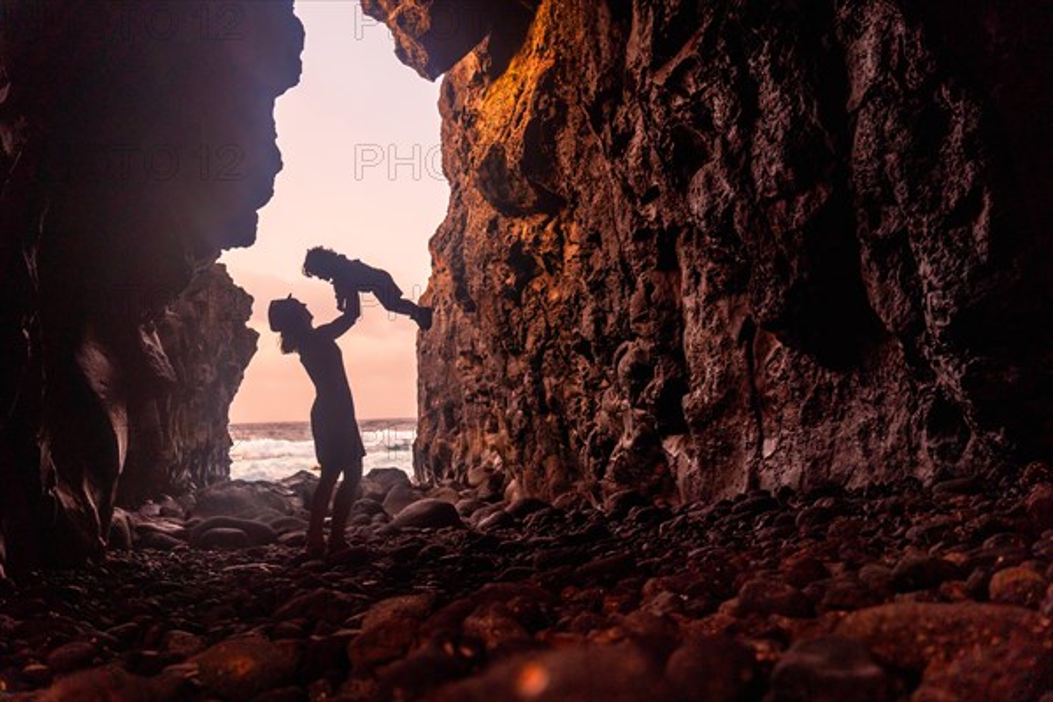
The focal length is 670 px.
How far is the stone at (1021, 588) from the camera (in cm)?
214.1
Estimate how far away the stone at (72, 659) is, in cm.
278.1
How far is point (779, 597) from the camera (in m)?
2.294
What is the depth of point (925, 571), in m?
2.445
